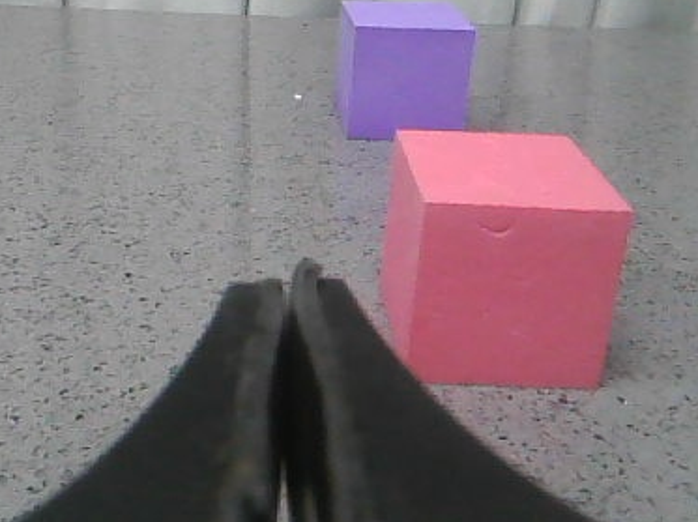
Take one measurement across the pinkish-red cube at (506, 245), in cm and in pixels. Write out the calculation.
True size ≈ 8.1 cm
Endpoints: (501, 385), (511, 134)
Size in the image = √((511 − 501)² + (385 − 134)²) = 251 px
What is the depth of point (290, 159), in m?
0.44
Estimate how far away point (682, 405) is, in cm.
27.3
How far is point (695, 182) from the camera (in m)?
0.44
